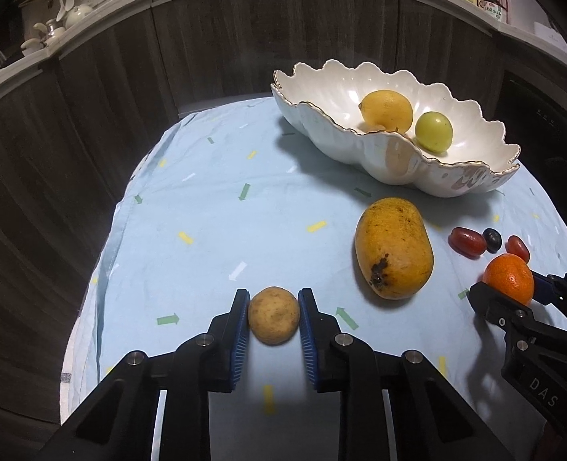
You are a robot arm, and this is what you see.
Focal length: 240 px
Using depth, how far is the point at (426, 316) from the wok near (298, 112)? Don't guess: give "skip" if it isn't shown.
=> skip
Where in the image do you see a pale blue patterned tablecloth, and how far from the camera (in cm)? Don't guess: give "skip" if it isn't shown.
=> (200, 214), 17.2 cm
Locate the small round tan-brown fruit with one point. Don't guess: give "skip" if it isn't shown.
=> (273, 315)
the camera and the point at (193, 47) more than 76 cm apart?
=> no
